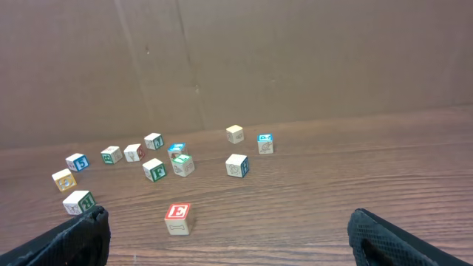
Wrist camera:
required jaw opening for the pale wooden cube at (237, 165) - 43 mm
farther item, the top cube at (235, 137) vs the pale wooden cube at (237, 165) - the top cube
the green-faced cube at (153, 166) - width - 36 mm
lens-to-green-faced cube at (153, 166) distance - 456 mm
